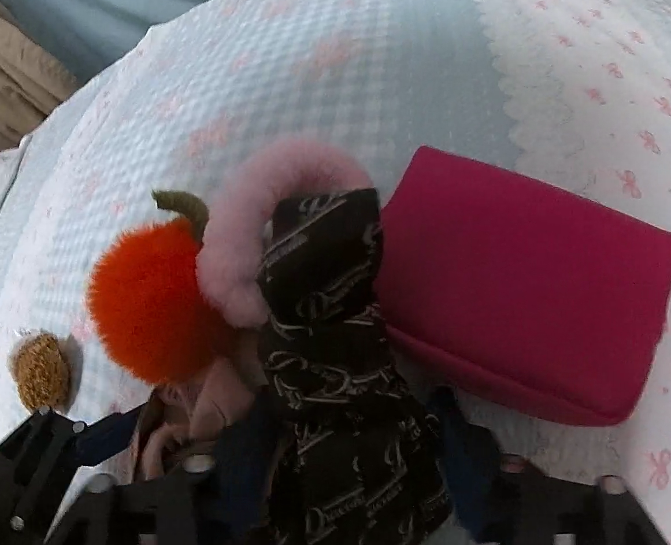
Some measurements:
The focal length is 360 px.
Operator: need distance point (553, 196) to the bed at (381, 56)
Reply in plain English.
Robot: From point (553, 196) to the bed at (381, 56) it is 14.4 cm.
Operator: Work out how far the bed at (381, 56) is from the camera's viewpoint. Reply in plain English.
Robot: The bed at (381, 56) is at a depth of 17.3 cm.
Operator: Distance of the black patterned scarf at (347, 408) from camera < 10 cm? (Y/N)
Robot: Y.
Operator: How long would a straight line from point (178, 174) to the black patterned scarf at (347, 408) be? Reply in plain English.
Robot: Measured point to point, point (178, 174) and the black patterned scarf at (347, 408) are 17.5 cm apart.
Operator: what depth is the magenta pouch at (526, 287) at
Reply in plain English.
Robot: The z-distance from the camera to the magenta pouch at (526, 287) is 7.3 cm.
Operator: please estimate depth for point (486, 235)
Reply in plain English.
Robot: The camera sees point (486, 235) at a depth of 8.1 cm.
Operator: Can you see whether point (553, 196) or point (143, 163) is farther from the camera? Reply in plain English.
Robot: Of point (553, 196) and point (143, 163), the more remote from the camera is point (143, 163).
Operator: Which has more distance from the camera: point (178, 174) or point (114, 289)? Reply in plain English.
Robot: Between point (114, 289) and point (178, 174), the greater distance from the camera belongs to point (178, 174).
